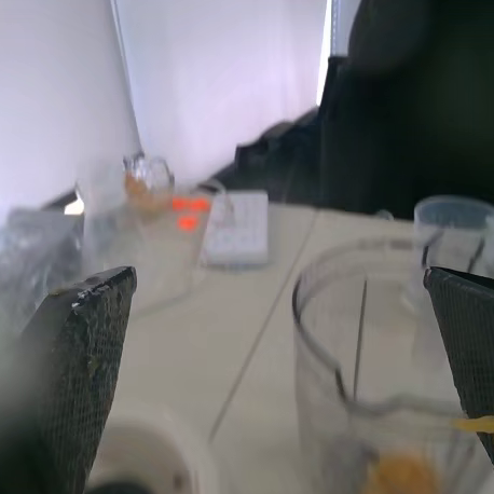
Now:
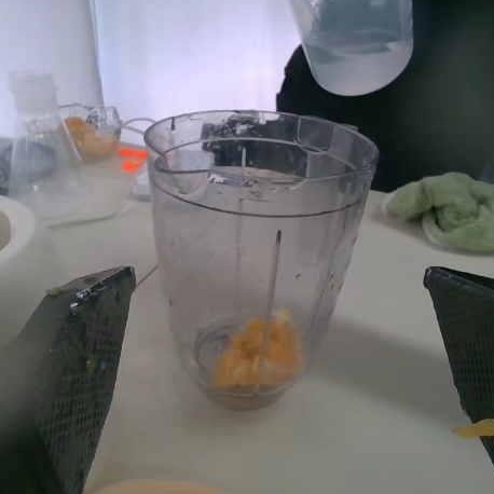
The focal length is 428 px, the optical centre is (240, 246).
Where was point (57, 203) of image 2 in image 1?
hidden
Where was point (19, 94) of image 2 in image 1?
[87, 187]
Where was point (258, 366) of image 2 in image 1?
out of view
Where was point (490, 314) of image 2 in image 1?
on the gripper
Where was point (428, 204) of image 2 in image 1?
out of view
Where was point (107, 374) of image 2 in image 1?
on the gripper
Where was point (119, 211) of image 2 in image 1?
[193, 288]
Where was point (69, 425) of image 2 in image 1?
on the gripper
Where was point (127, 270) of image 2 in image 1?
on the gripper
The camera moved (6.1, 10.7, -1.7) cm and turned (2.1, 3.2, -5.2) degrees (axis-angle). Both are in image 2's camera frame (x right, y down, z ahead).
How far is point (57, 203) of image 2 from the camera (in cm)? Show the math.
Match in image 1: hidden, so can't triangulate
Estimated depth ≈ 54.2 cm
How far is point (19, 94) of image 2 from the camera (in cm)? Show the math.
Match in image 1: (87, 187)
Lens distortion: small
Corrected for the turn = (87, 187) rotated by (-2.1, -3.2, 5.2) degrees = (66, 187)
Parallax in y = 187 - 94 = 93 px
Pixels from centre = 187 - 246 = -59 px
Depth = (focal length · move down - pixels from centre · move ahead) / parallax = (428 · 10.7 - (-59) · (-1.7)) / 93 = (4579.6 - 100.3) / 93 = 4479.3 / 93 = 48.2 cm
